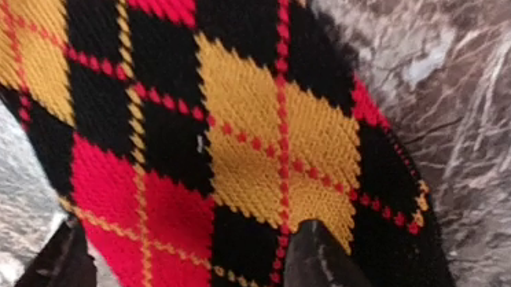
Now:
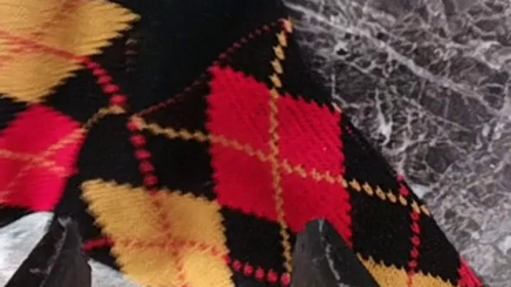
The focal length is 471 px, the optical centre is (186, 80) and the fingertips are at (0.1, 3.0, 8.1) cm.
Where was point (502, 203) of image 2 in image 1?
[399, 12]
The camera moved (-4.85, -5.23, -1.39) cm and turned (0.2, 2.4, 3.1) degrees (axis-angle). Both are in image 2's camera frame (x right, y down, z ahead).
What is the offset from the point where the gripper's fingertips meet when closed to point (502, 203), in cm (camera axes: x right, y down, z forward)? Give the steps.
In image 1: (399, 12)
Lens distortion: too large to triangulate
Depth ≈ 11.1 cm
Right of the camera ≈ 9.0 cm
Down from the camera ≈ 3.5 cm
From the fingertips = (right, down, depth) - fingertips = (9.0, 3.5, 11.1) - (0.1, 3.0, 8.1) = (8.9, 0.5, 3.0) cm
Between the fingers? no
